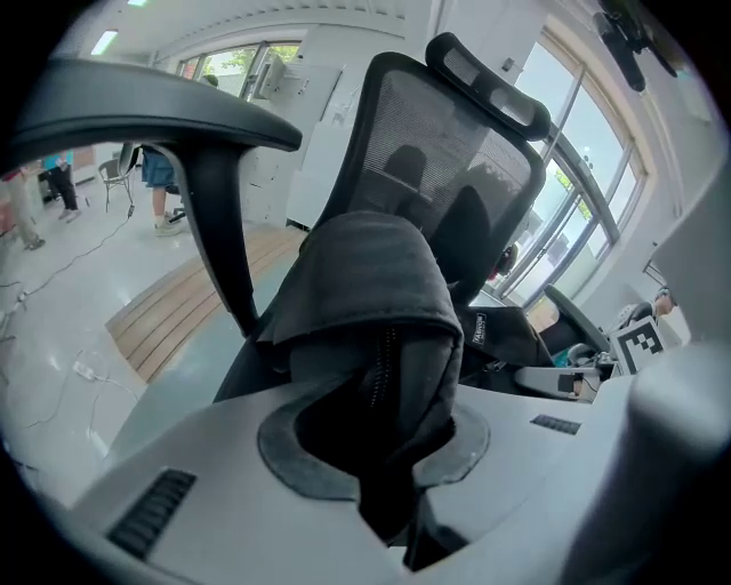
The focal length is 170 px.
I need to know which of the spot at [416, 181] and the spot at [312, 179] is farther from the camera. Reply in plain English.
Answer:
Checking the spot at [416, 181] against the spot at [312, 179], the farther from the camera turns out to be the spot at [312, 179].
How much depth separates the spot at [483, 269] from the spot at [320, 174]? Reply in plain English.
Answer:
The spot at [320, 174] is farther from the camera than the spot at [483, 269] by 3.2 feet.
Tell me the distance from the camera to the spot at [322, 181]. Reply in plain English.
Answer:
The distance between the lens and the spot at [322, 181] is 4.6 feet.
If I'm looking through this camera, how far away is the spot at [270, 183]? Reply in plain English.
Answer:
The range from the camera to the spot at [270, 183] is 4.8 feet.
Distance between the spot at [312, 179] and the spot at [322, 181] please
Reply in plain English.
Answer:
From the spot at [312, 179] to the spot at [322, 181] it is 0.4 feet.
